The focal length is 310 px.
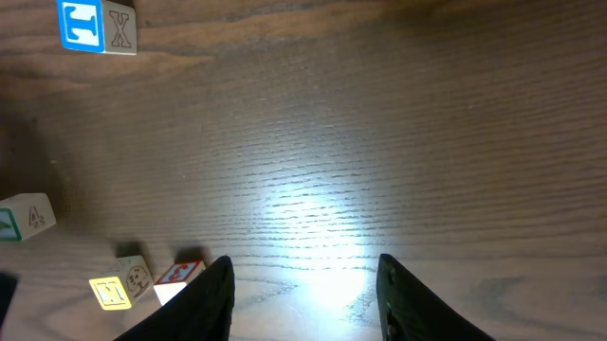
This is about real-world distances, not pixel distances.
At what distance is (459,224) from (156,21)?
246mm

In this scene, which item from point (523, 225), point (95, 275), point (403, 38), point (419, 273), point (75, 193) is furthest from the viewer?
point (95, 275)

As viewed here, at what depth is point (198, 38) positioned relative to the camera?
0.202 meters

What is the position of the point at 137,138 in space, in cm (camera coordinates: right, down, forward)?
(-12.5, -2.3, 23.4)

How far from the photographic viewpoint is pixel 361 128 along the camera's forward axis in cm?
20.2

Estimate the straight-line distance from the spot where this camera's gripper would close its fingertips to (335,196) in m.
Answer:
0.128

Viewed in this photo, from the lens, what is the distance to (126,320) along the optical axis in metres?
0.299

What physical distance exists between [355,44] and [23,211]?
288mm

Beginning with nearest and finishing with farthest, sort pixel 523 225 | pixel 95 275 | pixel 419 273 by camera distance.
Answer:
pixel 523 225
pixel 419 273
pixel 95 275

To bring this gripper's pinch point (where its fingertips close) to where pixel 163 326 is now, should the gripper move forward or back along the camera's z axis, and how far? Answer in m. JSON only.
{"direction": "back", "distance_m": 0.038}

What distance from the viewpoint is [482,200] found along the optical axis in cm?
20.2

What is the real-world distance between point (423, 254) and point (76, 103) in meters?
0.284

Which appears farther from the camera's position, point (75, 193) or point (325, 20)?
point (75, 193)

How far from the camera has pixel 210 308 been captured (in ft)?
0.236

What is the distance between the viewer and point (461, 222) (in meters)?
0.209

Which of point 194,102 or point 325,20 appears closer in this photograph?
point 325,20

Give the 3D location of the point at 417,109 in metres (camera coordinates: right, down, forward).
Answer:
(0.073, -0.037, 0.192)

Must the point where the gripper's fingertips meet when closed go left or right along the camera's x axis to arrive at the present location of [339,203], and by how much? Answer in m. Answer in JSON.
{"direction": "right", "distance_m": 0.028}

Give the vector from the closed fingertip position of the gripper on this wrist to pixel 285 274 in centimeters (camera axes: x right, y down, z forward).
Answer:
(-1.2, 5.0, 15.3)

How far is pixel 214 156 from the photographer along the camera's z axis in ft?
0.744

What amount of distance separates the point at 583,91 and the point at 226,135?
0.722ft

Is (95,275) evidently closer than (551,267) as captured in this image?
No

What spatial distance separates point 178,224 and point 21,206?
0.418ft

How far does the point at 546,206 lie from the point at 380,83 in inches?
5.24

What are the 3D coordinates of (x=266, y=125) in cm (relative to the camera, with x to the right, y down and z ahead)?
(-2.4, -3.0, 21.3)

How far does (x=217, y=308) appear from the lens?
0.078m

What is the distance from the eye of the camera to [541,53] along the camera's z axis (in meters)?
0.171
